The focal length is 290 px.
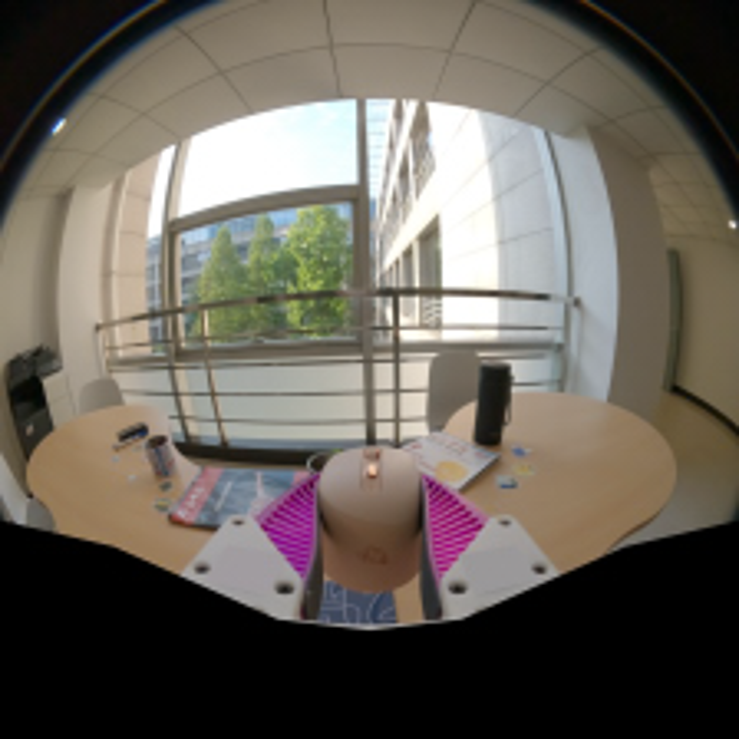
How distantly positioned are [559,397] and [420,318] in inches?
43.38

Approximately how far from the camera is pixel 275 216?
1.71 metres

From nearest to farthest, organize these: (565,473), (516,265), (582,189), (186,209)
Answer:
(565,473)
(582,189)
(186,209)
(516,265)

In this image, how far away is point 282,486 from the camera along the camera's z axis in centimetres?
55.5

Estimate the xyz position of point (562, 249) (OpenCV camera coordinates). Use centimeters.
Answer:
(151.1, -93.8, 173.9)

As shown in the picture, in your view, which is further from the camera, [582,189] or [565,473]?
[582,189]

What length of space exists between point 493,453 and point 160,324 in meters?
2.44

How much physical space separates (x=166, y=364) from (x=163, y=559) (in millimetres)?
2095

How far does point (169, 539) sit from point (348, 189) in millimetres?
1998

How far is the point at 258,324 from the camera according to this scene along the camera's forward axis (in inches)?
73.28

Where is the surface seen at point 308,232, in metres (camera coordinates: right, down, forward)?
(-0.407, -0.900, 1.734)

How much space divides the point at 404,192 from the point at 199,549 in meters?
2.50

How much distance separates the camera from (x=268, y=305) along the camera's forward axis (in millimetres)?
1825

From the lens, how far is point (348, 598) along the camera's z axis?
0.30 metres

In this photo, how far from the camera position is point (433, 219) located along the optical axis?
6.895ft

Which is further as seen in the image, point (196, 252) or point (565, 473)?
point (196, 252)

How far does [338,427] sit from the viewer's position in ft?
6.58

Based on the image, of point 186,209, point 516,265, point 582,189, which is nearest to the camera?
point 582,189

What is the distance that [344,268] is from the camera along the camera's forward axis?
178.4cm

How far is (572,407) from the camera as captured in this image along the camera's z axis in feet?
2.83

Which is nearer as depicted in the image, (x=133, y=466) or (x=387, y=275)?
(x=133, y=466)

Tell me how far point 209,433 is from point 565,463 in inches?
93.32

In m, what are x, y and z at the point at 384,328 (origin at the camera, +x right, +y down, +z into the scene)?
(0.091, -0.256, 1.822)
